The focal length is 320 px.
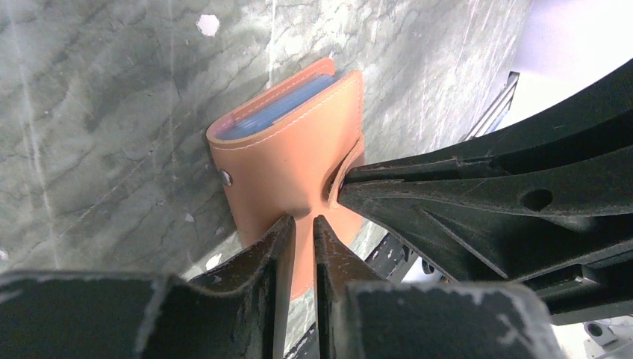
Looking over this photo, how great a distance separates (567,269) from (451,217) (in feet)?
0.144

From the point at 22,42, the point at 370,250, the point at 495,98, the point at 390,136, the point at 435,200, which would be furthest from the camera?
the point at 495,98

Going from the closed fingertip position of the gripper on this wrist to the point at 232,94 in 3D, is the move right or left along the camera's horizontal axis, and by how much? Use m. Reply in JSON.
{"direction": "left", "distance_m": 0.024}

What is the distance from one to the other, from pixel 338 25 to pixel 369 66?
39mm

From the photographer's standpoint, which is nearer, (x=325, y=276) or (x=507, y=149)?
(x=325, y=276)

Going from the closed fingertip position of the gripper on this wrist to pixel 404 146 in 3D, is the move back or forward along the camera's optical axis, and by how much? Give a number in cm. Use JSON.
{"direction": "forward", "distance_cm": 11.5}

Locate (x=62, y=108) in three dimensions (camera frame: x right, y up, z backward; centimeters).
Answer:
(-6.4, 1.8, -8.0)

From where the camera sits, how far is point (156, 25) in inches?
3.54

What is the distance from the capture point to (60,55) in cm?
7.6

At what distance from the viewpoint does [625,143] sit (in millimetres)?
104

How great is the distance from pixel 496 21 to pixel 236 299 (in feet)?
1.304

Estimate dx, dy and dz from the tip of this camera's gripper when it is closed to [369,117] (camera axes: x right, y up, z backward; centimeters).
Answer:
(4.0, 5.7, -5.3)

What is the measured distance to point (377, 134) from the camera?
0.716 feet

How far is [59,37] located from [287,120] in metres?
0.066

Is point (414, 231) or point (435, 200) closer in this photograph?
point (435, 200)

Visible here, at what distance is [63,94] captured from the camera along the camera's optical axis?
0.260ft

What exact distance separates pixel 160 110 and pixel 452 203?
0.109m

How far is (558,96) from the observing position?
52.4 cm

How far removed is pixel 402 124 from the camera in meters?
0.246

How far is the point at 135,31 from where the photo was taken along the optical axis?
8.7cm

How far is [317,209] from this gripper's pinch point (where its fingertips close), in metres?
0.014

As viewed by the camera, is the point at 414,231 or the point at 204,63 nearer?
the point at 204,63

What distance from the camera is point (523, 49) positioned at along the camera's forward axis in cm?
49.4

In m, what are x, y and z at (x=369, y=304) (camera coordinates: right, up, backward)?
(0.006, -0.013, -0.033)

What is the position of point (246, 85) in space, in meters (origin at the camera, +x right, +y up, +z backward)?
(-0.026, 0.036, -0.121)

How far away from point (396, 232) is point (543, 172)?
6.6 cm

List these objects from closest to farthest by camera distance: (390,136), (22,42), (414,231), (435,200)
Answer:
1. (22,42)
2. (435,200)
3. (414,231)
4. (390,136)
